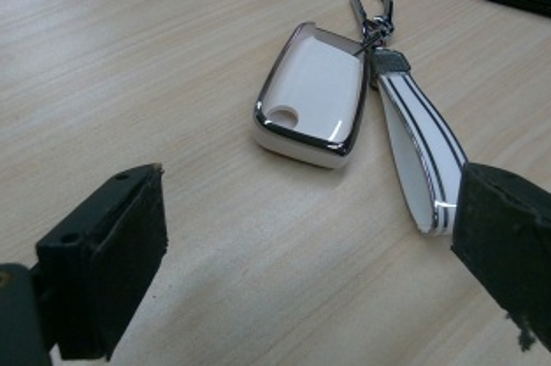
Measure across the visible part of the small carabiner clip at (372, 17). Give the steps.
True size ≈ 1.9 cm
Endpoints: (356, 19), (391, 16)
Size in the image = √((391 - 356)² + (19 - 16)²) = 35 px
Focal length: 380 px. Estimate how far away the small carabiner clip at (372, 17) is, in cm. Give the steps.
Depth = focal length · true size / size in the image = 380 · 1.9 / 35 = 20.6 cm
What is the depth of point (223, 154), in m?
0.15
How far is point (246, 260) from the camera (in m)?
0.13
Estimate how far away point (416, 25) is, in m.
0.20
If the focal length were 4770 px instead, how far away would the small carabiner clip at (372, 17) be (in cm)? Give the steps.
Depth = focal length · true size / size in the image = 4770 · 1.9 / 35 = 258.9 cm
